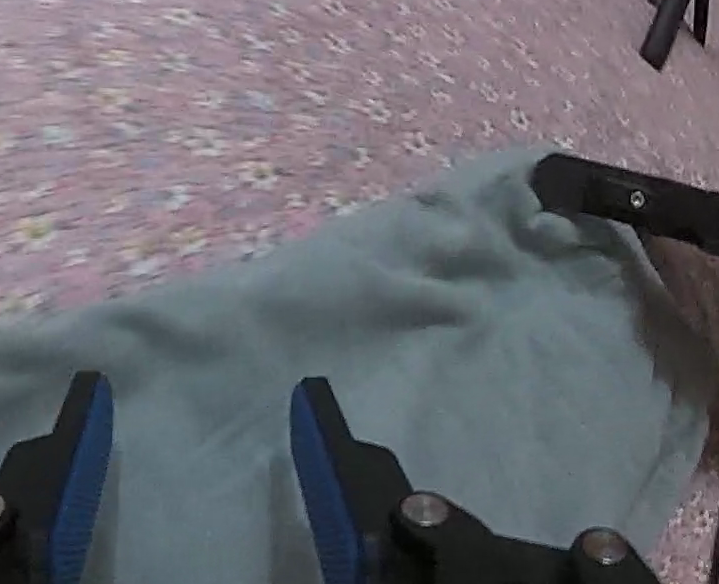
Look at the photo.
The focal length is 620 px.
Distance (point x=550, y=6, point x=711, y=449) (centimeters): 28.0
nearer item, point x=78, y=133 vs point x=523, y=82: point x=78, y=133
distance from camera to point x=281, y=281 (centimeters): 18.7
depth of point x=372, y=316 (centimeters): 19.4
sensor-to-point x=550, y=6 distance (centimeters): 35.9
depth to point x=7, y=325 (centimeters): 14.2
estimated depth of point x=711, y=449 (centimeters): 27.8
